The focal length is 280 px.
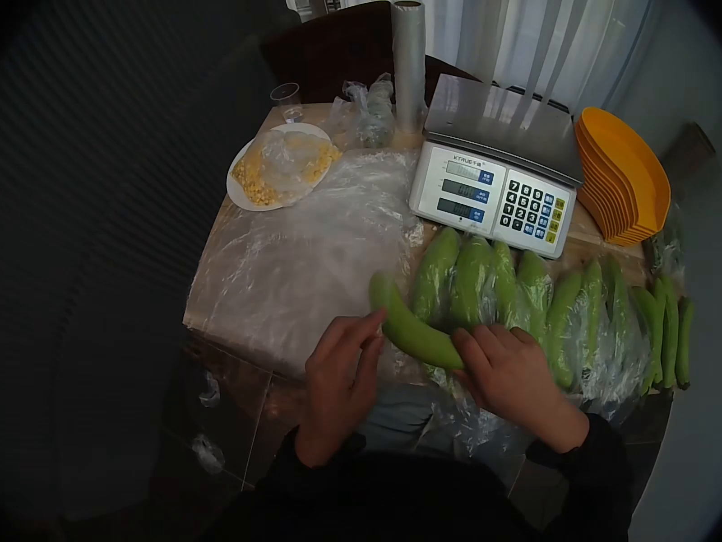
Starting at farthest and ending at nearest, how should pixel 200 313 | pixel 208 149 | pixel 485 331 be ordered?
pixel 208 149 > pixel 200 313 > pixel 485 331

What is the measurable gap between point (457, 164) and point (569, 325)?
0.310m

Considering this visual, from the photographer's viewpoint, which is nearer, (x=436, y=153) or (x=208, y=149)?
(x=436, y=153)

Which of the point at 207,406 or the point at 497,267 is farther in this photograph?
the point at 207,406

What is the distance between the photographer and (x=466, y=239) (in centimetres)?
41.5

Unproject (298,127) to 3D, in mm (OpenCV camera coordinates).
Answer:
(-142, -328, 561)

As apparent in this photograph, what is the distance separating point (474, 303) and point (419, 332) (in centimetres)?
10.8

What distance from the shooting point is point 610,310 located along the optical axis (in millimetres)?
346

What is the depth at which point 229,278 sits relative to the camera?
0.479 meters

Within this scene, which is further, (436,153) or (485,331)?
(436,153)

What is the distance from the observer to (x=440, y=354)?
1.016 feet

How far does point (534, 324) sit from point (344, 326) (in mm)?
282

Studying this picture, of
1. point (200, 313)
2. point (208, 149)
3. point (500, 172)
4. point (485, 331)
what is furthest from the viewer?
point (208, 149)

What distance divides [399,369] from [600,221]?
49.7 cm

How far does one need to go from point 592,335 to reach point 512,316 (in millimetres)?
171

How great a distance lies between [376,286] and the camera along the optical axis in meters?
0.352

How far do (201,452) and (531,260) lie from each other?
4.971 ft

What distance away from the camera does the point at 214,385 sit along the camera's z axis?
1106mm

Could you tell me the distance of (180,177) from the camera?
101.2cm

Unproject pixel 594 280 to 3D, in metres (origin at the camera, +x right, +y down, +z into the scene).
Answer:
(0.404, 0.012, 0.354)

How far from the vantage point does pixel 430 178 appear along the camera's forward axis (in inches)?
16.72

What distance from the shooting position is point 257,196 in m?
0.504

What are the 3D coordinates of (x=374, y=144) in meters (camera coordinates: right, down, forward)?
(0.025, -0.242, 0.492)
